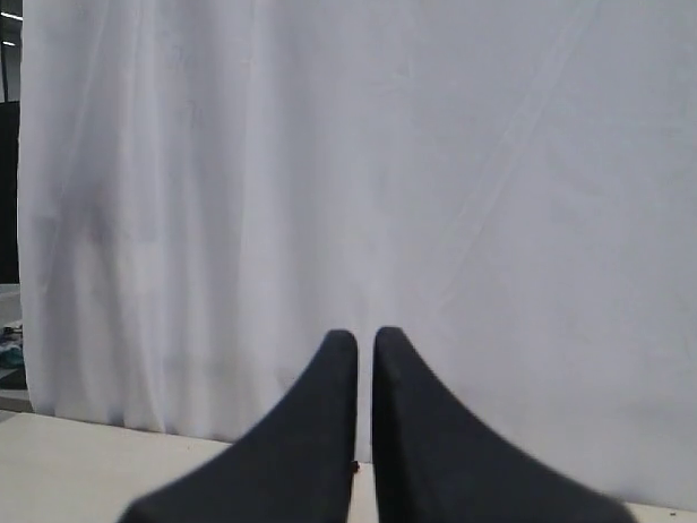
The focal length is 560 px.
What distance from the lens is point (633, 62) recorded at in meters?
0.601

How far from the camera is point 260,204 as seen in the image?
30.11 inches

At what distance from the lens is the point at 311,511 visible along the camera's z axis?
0.054m

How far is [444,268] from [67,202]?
1.923 feet

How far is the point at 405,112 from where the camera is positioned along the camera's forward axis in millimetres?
684

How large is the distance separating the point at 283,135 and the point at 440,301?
0.301m

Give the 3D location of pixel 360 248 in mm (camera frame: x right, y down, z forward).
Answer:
(16, -17, 735)

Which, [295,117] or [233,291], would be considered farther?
[233,291]

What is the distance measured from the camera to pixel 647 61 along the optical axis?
597 mm

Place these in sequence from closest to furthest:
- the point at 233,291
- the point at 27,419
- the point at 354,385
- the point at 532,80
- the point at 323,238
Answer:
the point at 354,385 < the point at 532,80 < the point at 323,238 < the point at 233,291 < the point at 27,419

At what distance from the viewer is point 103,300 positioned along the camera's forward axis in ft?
2.869

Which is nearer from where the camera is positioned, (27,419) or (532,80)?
(532,80)

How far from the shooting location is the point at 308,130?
72.5cm

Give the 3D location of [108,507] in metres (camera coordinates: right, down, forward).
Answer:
(-0.290, 0.296, 0.689)

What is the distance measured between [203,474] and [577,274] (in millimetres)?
661

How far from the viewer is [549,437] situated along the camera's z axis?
0.707 metres

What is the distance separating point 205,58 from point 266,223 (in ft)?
0.778

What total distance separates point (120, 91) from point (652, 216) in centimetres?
71.3

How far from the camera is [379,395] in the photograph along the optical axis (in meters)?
0.100

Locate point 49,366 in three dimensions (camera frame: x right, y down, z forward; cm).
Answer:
(-49.3, 17.2, 93.4)

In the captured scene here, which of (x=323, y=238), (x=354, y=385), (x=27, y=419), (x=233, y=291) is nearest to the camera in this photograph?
(x=354, y=385)

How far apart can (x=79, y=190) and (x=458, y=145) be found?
573 millimetres
